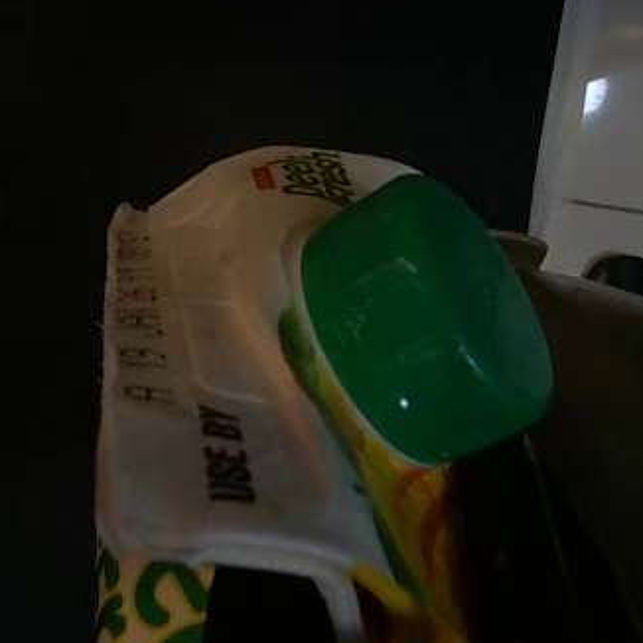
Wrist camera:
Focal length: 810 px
### width of the green cap? Report lengths in cm. Just the number.
2.0

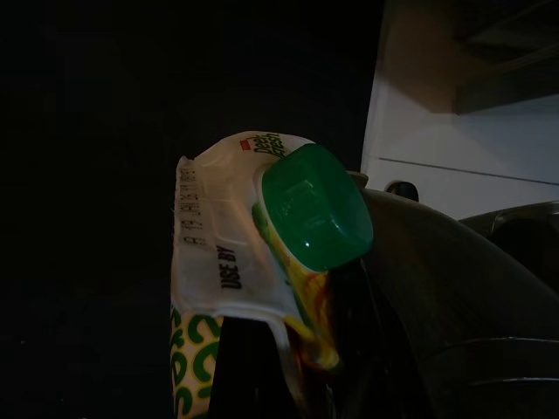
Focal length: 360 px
### width of the round green cap? Report lengths in cm. Just the number.
2.0

